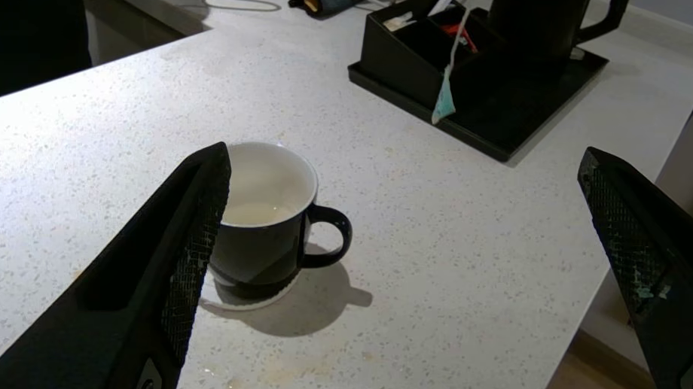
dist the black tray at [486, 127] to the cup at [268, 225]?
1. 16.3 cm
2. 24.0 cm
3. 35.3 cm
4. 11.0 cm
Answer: 3
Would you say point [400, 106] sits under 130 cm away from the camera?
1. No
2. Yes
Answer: 2
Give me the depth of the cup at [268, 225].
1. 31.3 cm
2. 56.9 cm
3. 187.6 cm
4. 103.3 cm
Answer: 1
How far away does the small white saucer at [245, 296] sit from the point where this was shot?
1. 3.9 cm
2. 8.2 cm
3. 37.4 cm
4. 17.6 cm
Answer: 3
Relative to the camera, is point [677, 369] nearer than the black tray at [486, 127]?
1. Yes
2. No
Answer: 1
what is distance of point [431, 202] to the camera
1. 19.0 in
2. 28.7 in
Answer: 1
